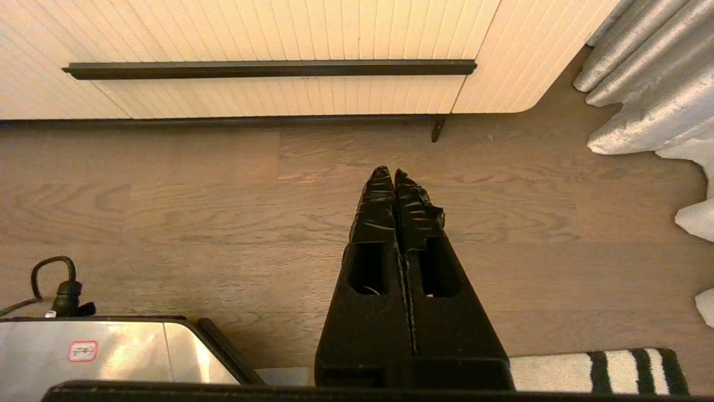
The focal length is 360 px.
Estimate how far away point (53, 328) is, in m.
0.448
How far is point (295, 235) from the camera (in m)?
0.718
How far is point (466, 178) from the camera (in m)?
0.747
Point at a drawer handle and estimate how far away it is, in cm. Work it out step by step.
Location: (268, 68)
Edge pixels: (64, 71), (476, 67)
Size in the image = √((476 − 64)² + (71 − 67)²) = 412 px
Physical size ≈ 59.5 cm
Distance from the camera = focal length × physical size ÷ size in the image = 360 × 59.5 ÷ 412 = 52.0 cm
